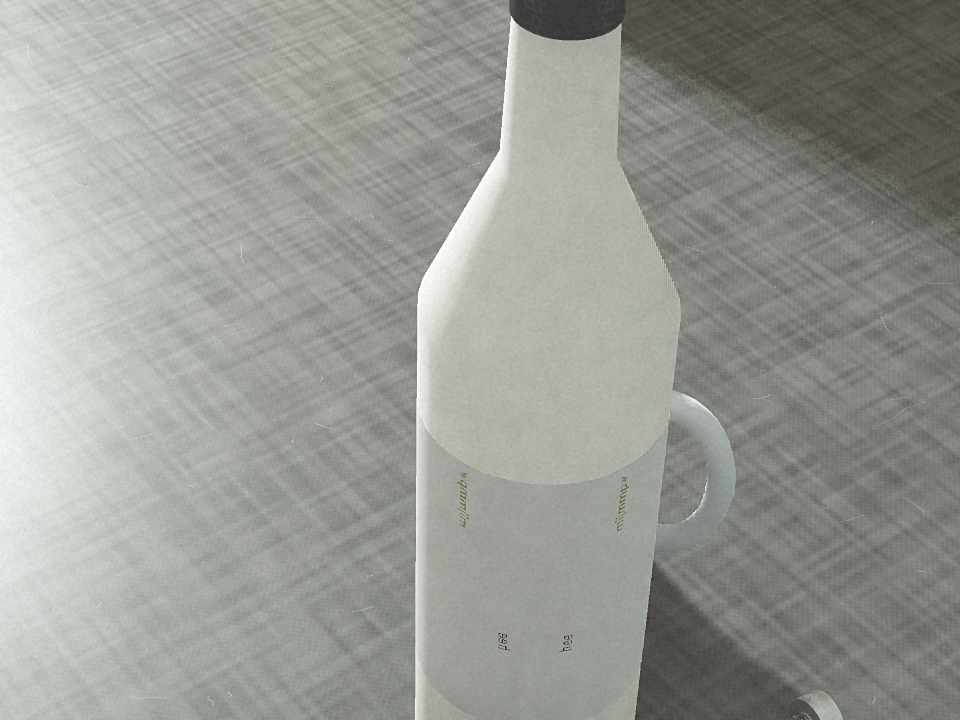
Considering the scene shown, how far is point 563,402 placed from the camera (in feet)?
1.881

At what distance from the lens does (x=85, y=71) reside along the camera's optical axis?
3.335 feet

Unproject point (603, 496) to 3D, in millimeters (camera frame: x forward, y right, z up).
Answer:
(603, 36, -40)

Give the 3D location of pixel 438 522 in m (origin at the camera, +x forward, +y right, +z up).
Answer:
(0.627, -0.013, -0.049)

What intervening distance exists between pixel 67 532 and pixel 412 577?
5.19 inches

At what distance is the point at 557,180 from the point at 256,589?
0.270 metres

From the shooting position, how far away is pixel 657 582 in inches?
30.33

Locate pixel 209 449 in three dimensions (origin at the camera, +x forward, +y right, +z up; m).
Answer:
(0.818, -0.106, -0.035)

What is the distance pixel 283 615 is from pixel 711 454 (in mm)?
168

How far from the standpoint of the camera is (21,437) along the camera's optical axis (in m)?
0.821

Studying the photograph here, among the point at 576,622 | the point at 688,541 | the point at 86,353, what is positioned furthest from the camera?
the point at 86,353

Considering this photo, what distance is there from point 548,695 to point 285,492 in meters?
0.183

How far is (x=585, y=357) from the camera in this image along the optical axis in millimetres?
569

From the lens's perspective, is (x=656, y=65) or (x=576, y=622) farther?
(x=656, y=65)

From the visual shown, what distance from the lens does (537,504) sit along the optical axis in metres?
0.599

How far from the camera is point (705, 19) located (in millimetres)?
1066

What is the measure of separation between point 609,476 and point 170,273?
0.354 metres

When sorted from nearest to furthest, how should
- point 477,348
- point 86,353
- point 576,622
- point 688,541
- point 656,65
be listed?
point 477,348, point 576,622, point 688,541, point 86,353, point 656,65

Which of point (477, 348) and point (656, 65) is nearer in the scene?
point (477, 348)

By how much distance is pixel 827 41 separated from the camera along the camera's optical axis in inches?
41.47

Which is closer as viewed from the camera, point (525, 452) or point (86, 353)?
point (525, 452)

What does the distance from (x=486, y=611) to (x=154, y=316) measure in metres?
0.296

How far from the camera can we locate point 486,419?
22.98 inches
